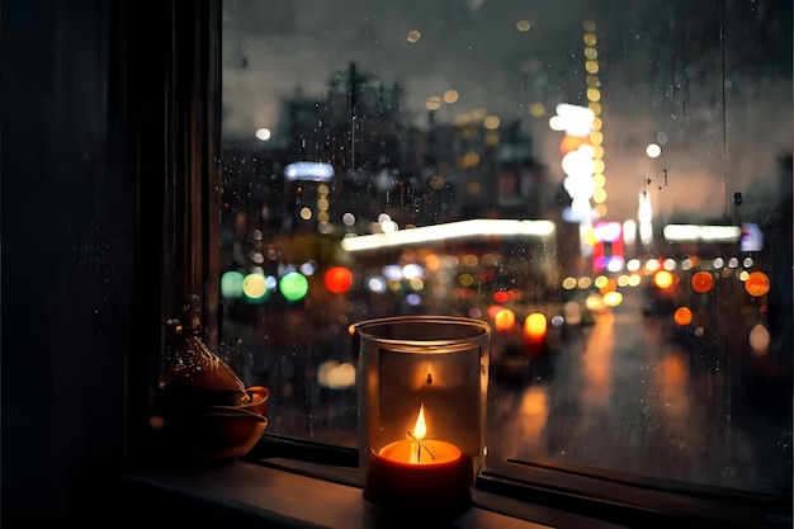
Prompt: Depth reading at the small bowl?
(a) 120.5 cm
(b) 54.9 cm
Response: b

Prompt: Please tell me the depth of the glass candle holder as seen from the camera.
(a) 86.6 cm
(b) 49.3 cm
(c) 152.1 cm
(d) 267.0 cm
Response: b

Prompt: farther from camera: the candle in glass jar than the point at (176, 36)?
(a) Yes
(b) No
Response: b

